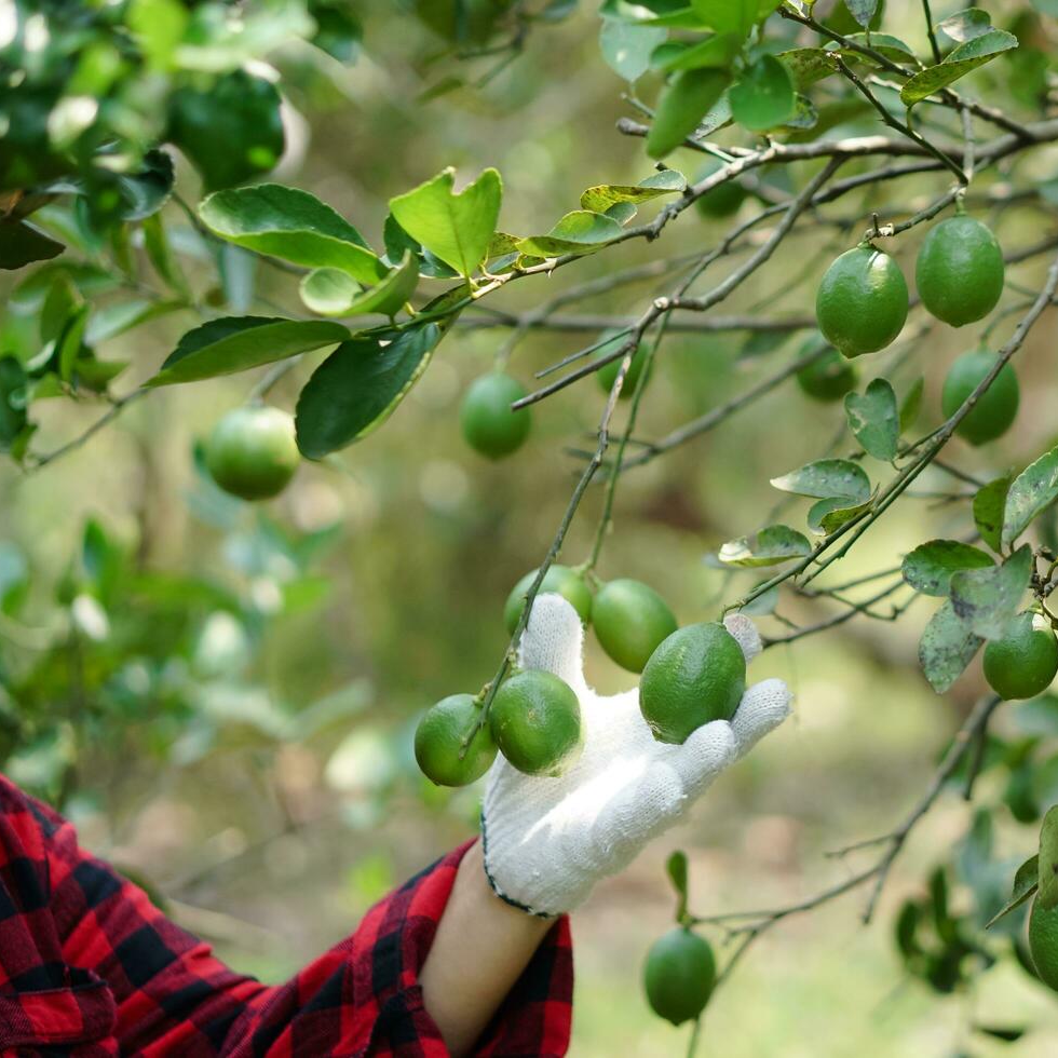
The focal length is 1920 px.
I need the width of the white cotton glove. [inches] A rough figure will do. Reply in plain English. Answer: The true width of the white cotton glove is 4 inches.
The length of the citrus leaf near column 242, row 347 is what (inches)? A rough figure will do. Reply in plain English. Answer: The actual length of the citrus leaf near column 242, row 347 is close to 3 inches.
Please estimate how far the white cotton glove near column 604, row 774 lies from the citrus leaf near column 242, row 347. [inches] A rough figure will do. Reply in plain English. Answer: Taking depth into account, the white cotton glove near column 604, row 774 and the citrus leaf near column 242, row 347 are 12 inches apart.
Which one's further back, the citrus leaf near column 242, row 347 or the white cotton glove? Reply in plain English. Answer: When the citrus leaf near column 242, row 347 and the white cotton glove are compared by camera distance, the farther is the white cotton glove.
